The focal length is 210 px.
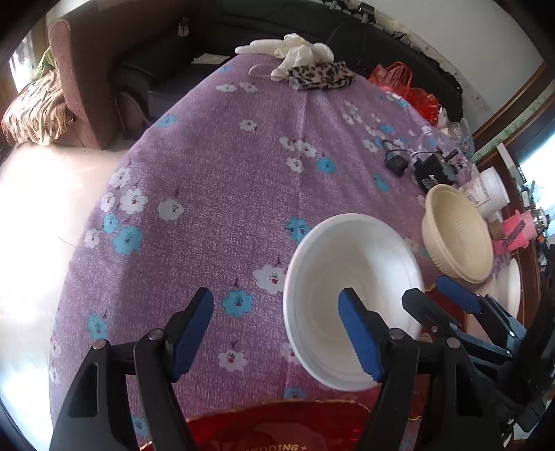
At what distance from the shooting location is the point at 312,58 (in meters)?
0.271

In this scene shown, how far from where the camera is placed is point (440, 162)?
233 mm

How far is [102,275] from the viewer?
120 millimetres

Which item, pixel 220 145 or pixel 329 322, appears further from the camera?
pixel 220 145

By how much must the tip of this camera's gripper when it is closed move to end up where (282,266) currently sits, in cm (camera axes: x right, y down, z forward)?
(0.5, -0.8, 4.0)

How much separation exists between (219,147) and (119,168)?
10.1 centimetres

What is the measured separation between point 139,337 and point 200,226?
9.8cm

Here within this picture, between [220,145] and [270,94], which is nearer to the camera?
[220,145]

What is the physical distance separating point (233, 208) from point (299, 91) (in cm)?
22.9

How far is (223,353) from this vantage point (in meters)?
0.135

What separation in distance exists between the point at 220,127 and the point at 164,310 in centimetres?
18.1

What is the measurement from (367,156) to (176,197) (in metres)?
0.239

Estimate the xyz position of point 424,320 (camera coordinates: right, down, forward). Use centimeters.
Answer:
(9.8, 5.7, 10.7)

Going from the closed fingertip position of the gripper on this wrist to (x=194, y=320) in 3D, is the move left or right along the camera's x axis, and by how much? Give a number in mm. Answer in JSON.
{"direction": "left", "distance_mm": 38}

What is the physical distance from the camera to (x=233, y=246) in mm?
163

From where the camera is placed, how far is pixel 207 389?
0.121m

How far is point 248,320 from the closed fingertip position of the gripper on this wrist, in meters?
0.041

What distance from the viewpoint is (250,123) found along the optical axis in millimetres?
216

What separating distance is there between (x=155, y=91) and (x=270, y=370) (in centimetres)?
103.4

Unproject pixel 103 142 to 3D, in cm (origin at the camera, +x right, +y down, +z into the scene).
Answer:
(-100.0, -53.1, 84.1)

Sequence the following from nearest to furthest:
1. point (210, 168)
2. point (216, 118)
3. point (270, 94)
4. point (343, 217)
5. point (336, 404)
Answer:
point (336, 404), point (343, 217), point (210, 168), point (216, 118), point (270, 94)

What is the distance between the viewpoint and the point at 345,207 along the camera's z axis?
211 mm

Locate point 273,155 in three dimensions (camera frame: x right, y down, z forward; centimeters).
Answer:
(-0.3, -8.0, 20.7)

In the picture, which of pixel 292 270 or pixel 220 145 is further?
pixel 220 145

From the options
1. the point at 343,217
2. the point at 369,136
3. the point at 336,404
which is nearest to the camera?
the point at 336,404

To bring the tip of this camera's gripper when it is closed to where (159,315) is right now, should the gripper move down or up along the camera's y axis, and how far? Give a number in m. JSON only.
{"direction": "down", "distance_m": 0.023}

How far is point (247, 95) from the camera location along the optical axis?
0.761 feet
